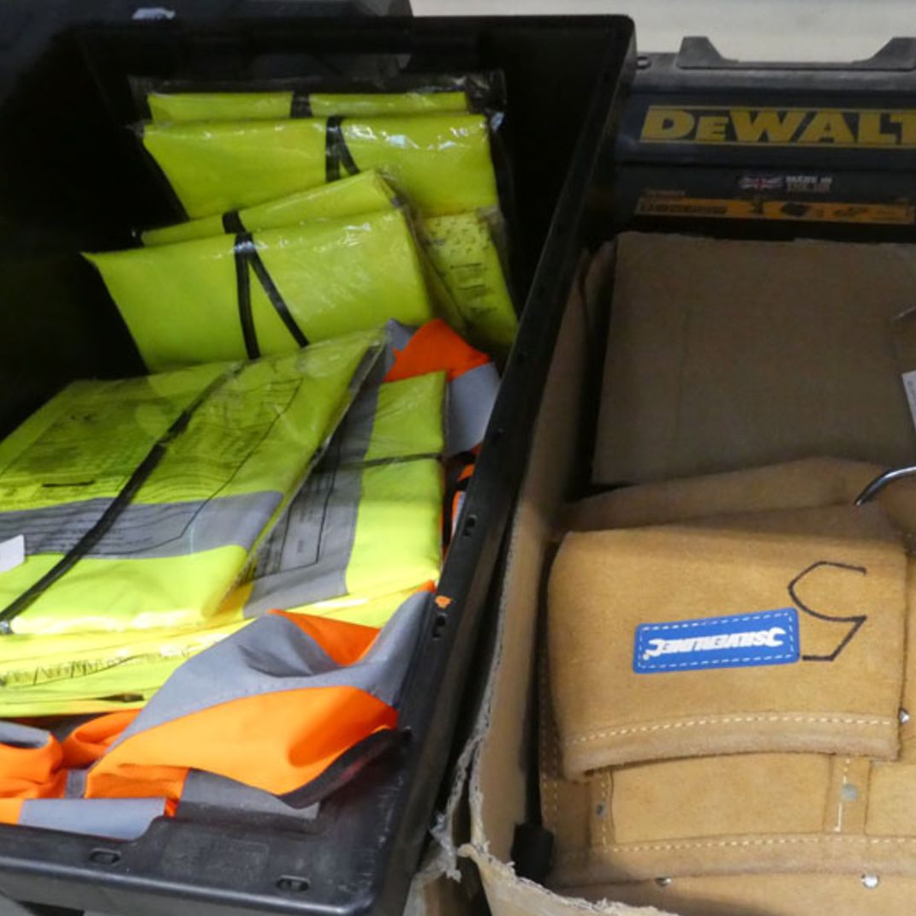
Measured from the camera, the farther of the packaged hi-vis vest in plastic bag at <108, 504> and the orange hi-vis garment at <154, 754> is the packaged hi-vis vest in plastic bag.
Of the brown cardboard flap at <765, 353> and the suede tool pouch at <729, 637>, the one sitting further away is the brown cardboard flap.
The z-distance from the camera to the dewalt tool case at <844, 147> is forty inches.
